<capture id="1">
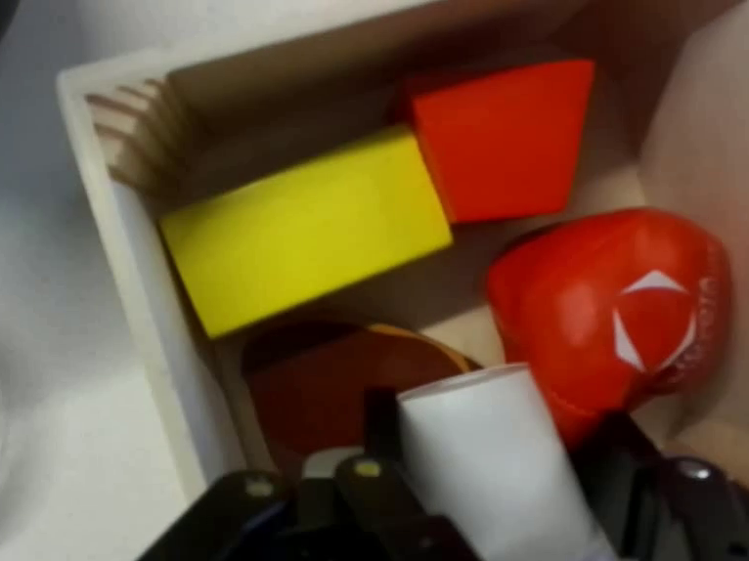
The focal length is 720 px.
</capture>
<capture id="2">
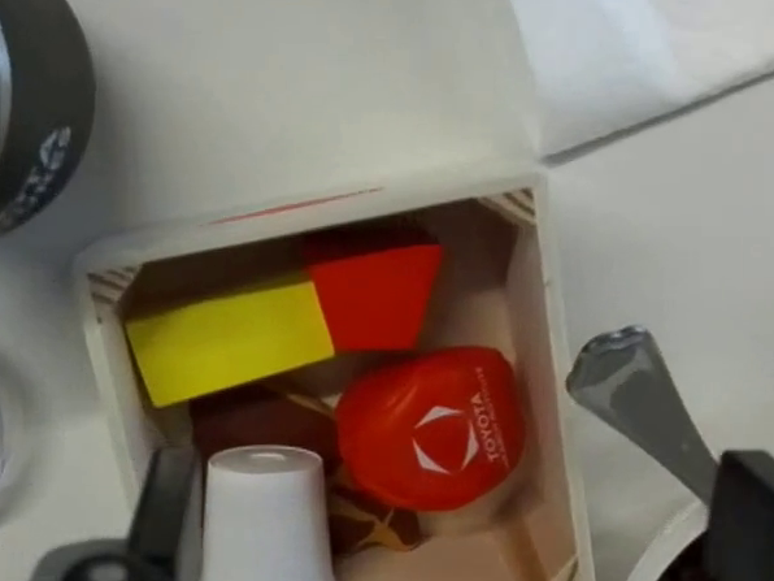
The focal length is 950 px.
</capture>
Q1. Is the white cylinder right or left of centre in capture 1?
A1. right

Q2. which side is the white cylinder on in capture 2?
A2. left

